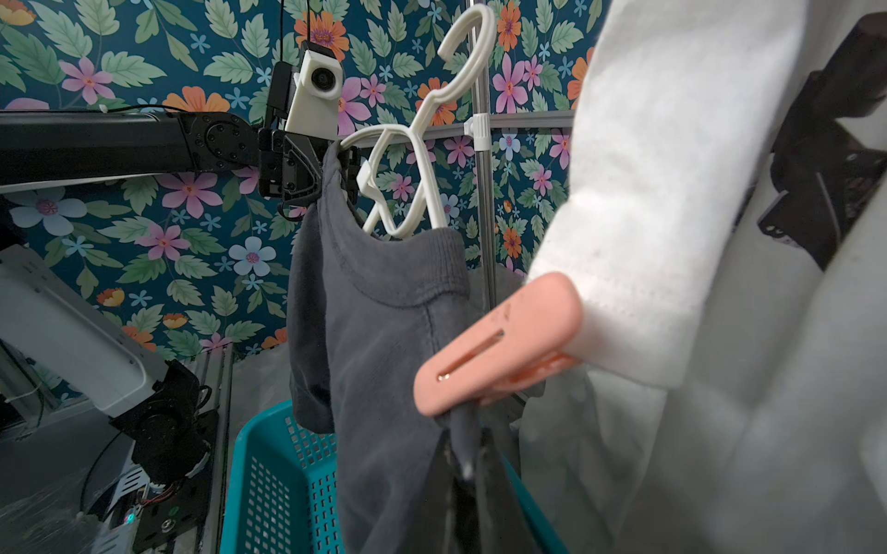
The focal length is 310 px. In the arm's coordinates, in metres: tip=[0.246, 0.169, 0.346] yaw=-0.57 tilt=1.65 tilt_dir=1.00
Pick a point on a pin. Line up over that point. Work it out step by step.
Pin: at (500, 342)
Spot straight below the gripper: (459, 447)
Gap right in the picture: about 0.012 m
Gap up in the picture: about -0.008 m, ignoring height (the point only appears above the landing spot because of the viewpoint)
Picture right, in the arm's axes = (cos(yaw), sin(yaw)) = (cos(-0.57), sin(-0.57)) = (0.842, -0.540)
Picture up, in the arm's axes = (-sin(yaw), cos(yaw)) = (0.540, 0.842)
Move = gap right * picture right + gap up * picture up = 0.012 * (0.842, -0.540) + (-0.008) * (0.540, 0.842) = (0.006, -0.013) m
Target = tip + move = (0.246, 0.169) + (0.006, -0.013) = (0.252, 0.156) m
Length of the move = sqrt(0.006^2 + (-0.013)^2) = 0.014 m
Lined up before moving (within 0.02 m)? 0.014 < 0.02, so yes
